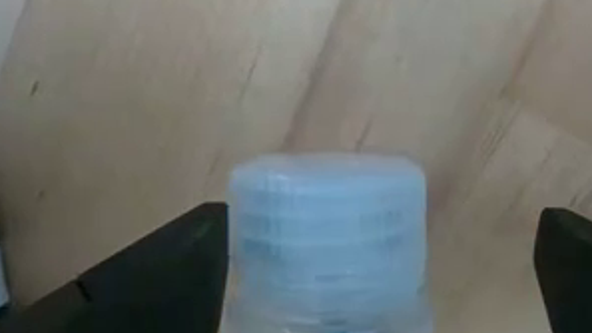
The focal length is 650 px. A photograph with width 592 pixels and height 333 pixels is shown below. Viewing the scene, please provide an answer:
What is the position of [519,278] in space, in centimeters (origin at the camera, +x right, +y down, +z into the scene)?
(3.9, 1.9, 11.2)

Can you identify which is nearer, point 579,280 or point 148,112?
point 579,280

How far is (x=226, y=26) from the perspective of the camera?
0.386ft

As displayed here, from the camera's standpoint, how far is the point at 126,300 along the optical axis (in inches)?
2.89

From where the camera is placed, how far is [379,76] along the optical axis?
0.11 metres

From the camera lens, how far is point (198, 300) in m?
0.09

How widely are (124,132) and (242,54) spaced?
0.03 m

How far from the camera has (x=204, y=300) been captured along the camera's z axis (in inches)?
3.60

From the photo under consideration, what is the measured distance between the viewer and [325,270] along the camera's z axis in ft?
0.37

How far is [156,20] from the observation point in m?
0.12

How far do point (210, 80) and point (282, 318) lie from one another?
4.5cm

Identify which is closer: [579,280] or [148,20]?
[579,280]

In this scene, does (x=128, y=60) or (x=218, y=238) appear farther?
(x=128, y=60)

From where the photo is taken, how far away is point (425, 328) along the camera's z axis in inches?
4.64

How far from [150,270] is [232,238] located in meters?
0.04

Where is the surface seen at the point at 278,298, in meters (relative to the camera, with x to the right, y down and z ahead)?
(-0.003, 0.023, 0.117)

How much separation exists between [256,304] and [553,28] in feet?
0.23

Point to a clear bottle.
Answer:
(329, 320)
